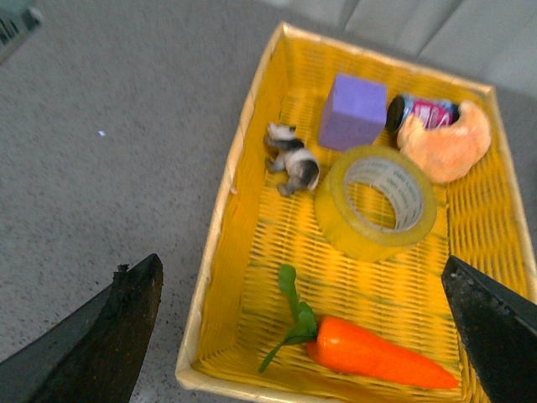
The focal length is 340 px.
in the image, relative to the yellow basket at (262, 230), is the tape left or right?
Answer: right
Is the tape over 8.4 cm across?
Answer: yes
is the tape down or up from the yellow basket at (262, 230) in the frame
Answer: up
